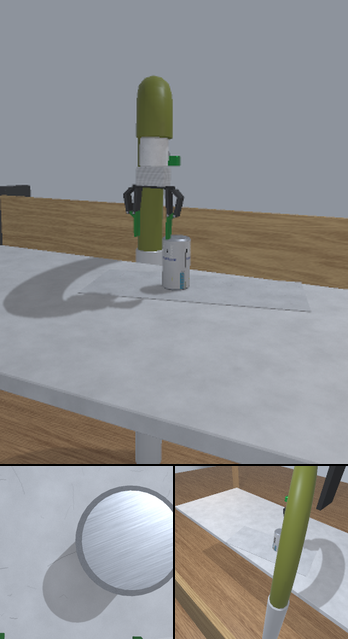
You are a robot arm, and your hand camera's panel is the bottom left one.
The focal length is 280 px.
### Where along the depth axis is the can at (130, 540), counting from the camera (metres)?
About 0.162 m.

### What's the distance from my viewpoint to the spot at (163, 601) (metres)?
Its depth is about 0.282 m.

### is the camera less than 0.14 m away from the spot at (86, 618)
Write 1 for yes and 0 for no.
0

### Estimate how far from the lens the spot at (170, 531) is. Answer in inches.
The depth is 6.4 in.

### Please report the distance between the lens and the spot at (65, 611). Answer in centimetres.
Around 28.3 cm.

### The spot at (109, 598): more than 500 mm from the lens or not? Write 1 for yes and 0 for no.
0

